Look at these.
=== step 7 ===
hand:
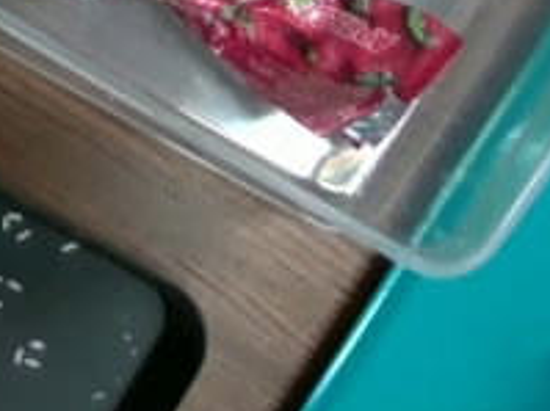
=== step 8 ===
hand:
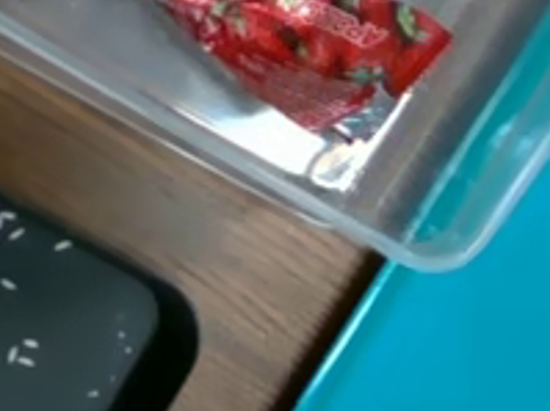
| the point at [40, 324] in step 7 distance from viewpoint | 35 centimeters |
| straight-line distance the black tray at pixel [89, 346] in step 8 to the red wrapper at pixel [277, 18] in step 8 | 15 centimeters |
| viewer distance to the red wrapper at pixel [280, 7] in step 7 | 32 centimeters |
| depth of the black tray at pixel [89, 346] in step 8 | 36 centimeters |
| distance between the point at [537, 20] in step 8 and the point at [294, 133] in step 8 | 11 centimeters |
